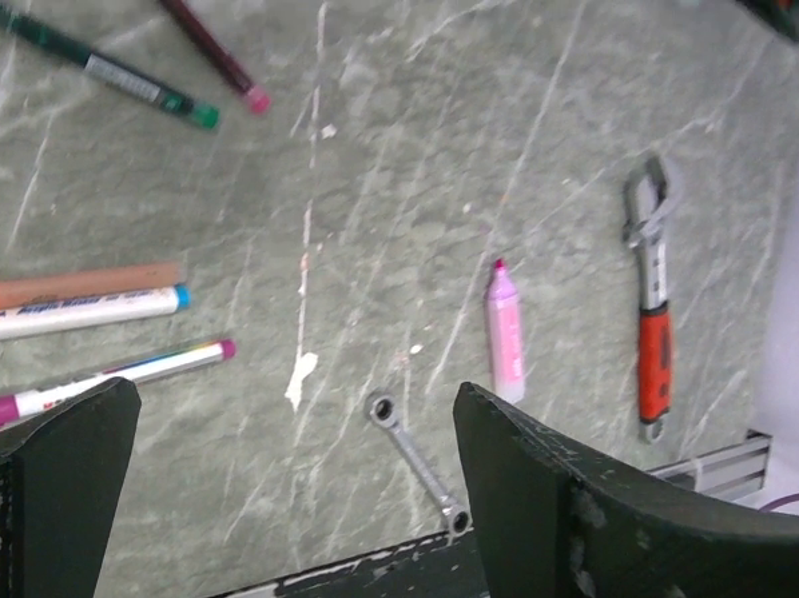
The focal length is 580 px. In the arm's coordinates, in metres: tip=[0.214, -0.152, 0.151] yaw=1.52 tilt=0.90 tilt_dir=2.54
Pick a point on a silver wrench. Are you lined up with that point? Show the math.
Silver wrench: pixel (412, 461)
Going straight down, the gripper lands at: (139, 320)
Gap right in the image ≈ 0.173 m
Gap up in the image ≈ -0.105 m
Image right, in the arm's axes = (cos(yaw), sin(yaw)) = (cos(1.52), sin(1.52)) = (0.051, 0.999)
Image up, in the arm's axes = (-sin(yaw), cos(yaw)) = (-0.999, 0.051)
Move = gap right * image right + gap up * image up = 0.173 * (0.051, 0.999) + (-0.105) * (-0.999, 0.051) = (0.114, 0.167) m
Goal = tip + move = (0.214, -0.152) + (0.114, 0.167) = (0.328, 0.015) m
Length of the move = sqrt(0.114^2 + 0.167^2) = 0.202 m
Lined up (within 0.02 m)? 0.202 >= 0.02, so no
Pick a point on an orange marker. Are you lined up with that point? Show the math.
Orange marker: pixel (27, 290)
Going straight down, the gripper lands at: (139, 320)
Gap right in the image ≈ -0.046 m
Gap up in the image ≈ 0.017 m
Image right, in the arm's axes = (cos(yaw), sin(yaw)) = (cos(1.52), sin(1.52)) = (0.051, 0.999)
Image up, in the arm's axes = (-sin(yaw), cos(yaw)) = (-0.999, 0.051)
Move = gap right * image right + gap up * image up = -0.046 * (0.051, 0.999) + 0.017 * (-0.999, 0.051) = (-0.019, -0.045) m
Goal = tip + move = (0.214, -0.152) + (-0.019, -0.045) = (0.195, -0.197) m
Length of the move = sqrt((-0.019)^2 + (-0.045)^2) = 0.049 m
Lined up (within 0.02 m)? 0.049 >= 0.02, so no
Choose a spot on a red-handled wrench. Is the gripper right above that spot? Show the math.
Red-handled wrench: pixel (654, 314)
Going straight down, the gripper lands at: (139, 320)
Gap right in the image ≈ 0.425 m
Gap up in the image ≈ -0.025 m
Image right, in the arm's axes = (cos(yaw), sin(yaw)) = (cos(1.52), sin(1.52)) = (0.051, 0.999)
Image up, in the arm's axes = (-sin(yaw), cos(yaw)) = (-0.999, 0.051)
Move = gap right * image right + gap up * image up = 0.425 * (0.051, 0.999) + (-0.025) * (-0.999, 0.051) = (0.047, 0.423) m
Goal = tip + move = (0.214, -0.152) + (0.047, 0.423) = (0.261, 0.271) m
Length of the move = sqrt(0.047^2 + 0.423^2) = 0.426 m
Lined up (within 0.02 m)? 0.426 >= 0.02, so no
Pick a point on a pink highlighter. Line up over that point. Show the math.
Pink highlighter: pixel (505, 334)
Going straight down, the gripper lands at: (139, 320)
Gap right in the image ≈ 0.240 m
Gap up in the image ≈ -0.026 m
Image right, in the arm's axes = (cos(yaw), sin(yaw)) = (cos(1.52), sin(1.52)) = (0.051, 0.999)
Image up, in the arm's axes = (-sin(yaw), cos(yaw)) = (-0.999, 0.051)
Move = gap right * image right + gap up * image up = 0.240 * (0.051, 0.999) + (-0.026) * (-0.999, 0.051) = (0.038, 0.238) m
Goal = tip + move = (0.214, -0.152) + (0.038, 0.238) = (0.252, 0.086) m
Length of the move = sqrt(0.038^2 + 0.238^2) = 0.241 m
Lined up before moving (within 0.02 m)? 0.241 >= 0.02, so no
